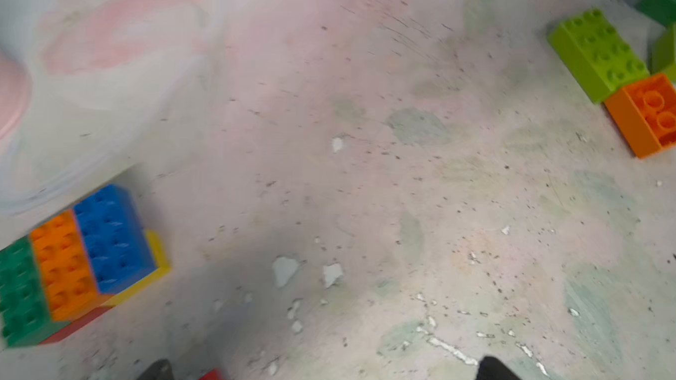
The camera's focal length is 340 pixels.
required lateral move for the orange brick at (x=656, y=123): right
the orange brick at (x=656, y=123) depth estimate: 9.0 inches
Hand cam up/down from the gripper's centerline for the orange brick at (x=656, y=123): up
